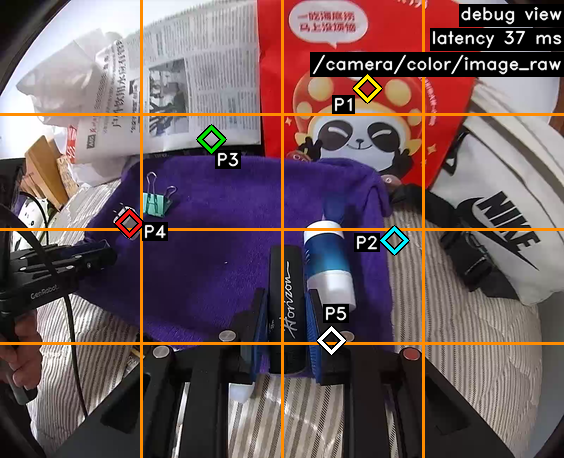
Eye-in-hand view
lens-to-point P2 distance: 22.0 cm
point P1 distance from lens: 16.7 cm
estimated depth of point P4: 20.1 cm
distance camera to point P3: 24.4 cm
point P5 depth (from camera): 7.4 cm
